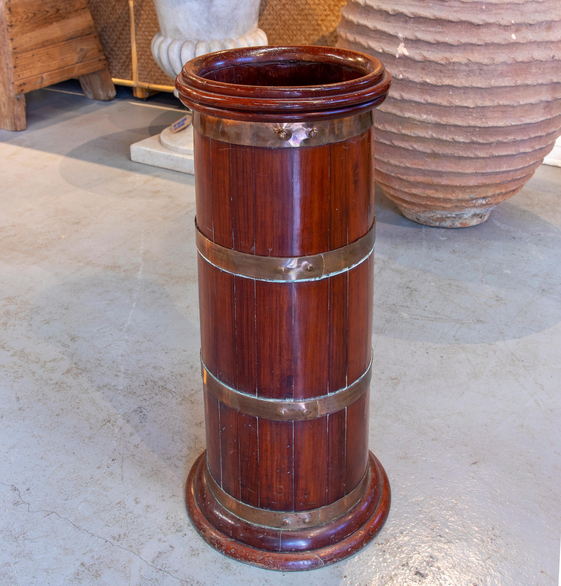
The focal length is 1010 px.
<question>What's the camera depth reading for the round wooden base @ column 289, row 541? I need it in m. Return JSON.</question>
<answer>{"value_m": 1.37}</answer>
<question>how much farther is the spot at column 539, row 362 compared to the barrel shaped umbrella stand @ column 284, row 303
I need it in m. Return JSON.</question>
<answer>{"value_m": 0.55}</answer>
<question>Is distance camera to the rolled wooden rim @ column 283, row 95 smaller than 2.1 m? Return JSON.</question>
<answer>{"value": true}</answer>
